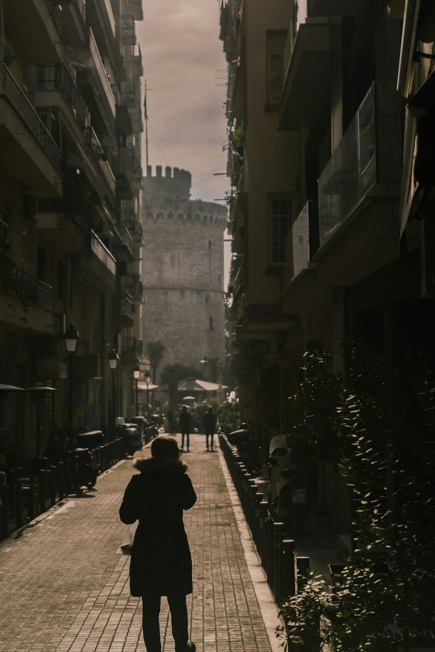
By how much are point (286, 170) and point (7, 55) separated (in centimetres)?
563

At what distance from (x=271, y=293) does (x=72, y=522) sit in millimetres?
6521

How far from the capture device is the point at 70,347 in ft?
63.5

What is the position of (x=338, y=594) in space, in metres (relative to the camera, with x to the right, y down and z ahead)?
(0.64, 1.42, 4.70)

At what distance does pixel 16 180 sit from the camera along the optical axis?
17.4m

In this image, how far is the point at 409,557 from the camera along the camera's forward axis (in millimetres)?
4708

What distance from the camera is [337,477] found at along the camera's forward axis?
468 inches

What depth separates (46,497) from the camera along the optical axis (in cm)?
1528

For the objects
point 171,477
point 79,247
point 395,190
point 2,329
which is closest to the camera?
point 171,477

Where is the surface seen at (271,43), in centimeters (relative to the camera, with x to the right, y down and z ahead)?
(107, -566, 1790)

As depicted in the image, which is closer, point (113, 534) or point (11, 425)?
point (113, 534)

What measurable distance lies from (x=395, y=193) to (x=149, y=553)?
11.9ft

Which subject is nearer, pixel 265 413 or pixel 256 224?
pixel 256 224

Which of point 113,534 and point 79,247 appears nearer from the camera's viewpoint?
point 113,534

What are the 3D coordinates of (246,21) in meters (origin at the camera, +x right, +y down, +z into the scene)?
(0.58, -6.19, 18.11)

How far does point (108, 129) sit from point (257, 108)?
17.5 meters

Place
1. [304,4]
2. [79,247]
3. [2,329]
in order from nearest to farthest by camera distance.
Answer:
[304,4]
[2,329]
[79,247]

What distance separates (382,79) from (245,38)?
34.2 feet

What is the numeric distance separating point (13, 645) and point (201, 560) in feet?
11.9

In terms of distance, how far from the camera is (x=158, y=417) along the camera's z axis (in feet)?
154

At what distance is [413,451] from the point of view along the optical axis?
6.53 meters

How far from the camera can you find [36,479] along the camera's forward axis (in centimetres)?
1417

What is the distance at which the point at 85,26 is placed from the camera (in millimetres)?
23170
